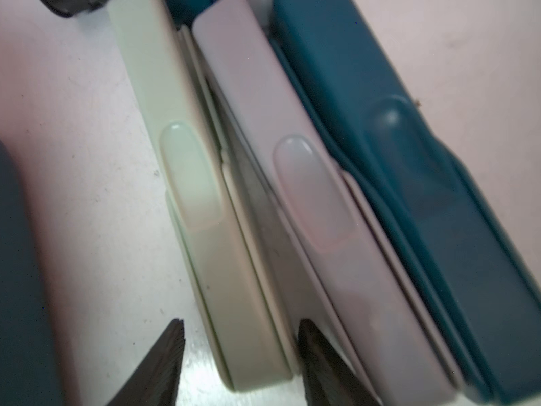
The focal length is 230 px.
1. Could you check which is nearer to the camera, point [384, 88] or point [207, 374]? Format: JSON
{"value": "point [384, 88]"}
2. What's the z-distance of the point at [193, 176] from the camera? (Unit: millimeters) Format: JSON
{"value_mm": 73}
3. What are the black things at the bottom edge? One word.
Gripper
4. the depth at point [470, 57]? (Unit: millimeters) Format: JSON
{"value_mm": 105}
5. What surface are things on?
A plain whitish surface
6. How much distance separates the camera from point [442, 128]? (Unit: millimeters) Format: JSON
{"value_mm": 104}
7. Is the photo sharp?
No, it is somewhat soft and blurry.
